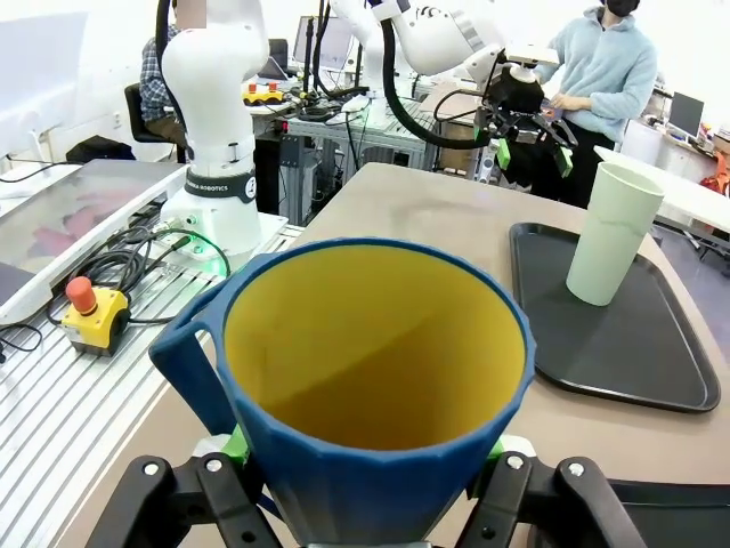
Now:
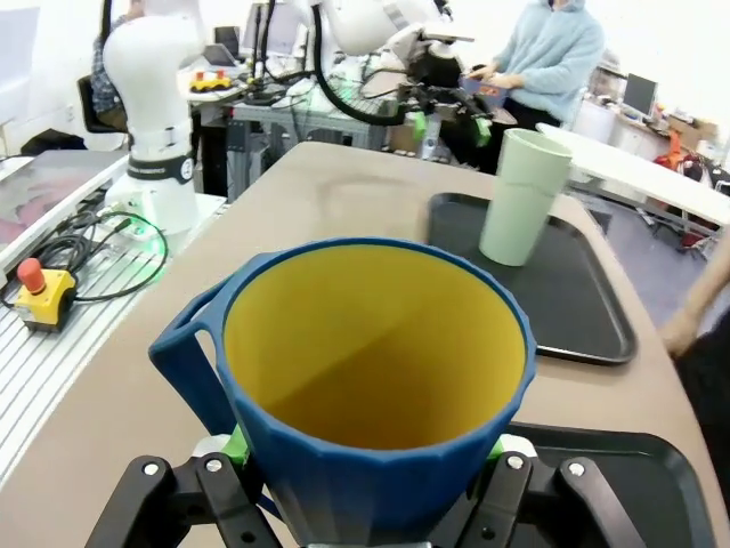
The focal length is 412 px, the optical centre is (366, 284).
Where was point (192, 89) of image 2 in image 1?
[244, 102]
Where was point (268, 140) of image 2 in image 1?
[320, 156]
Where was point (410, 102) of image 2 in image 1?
[490, 127]
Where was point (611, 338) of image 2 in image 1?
[694, 384]
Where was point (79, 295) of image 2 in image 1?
[132, 316]
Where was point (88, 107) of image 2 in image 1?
[136, 116]
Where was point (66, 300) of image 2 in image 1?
[119, 322]
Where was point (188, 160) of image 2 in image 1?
[252, 178]
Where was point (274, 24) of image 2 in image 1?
[326, 38]
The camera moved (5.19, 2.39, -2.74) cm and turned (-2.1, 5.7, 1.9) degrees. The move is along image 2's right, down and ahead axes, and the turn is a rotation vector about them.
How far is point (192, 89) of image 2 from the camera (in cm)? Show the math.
In image 1: (244, 102)
Lens distortion: too large to triangulate
Estimated depth ≈ 158.2 cm
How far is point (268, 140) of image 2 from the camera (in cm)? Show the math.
In image 1: (320, 156)
Lens distortion: too large to triangulate
Estimated depth ≈ 195.2 cm
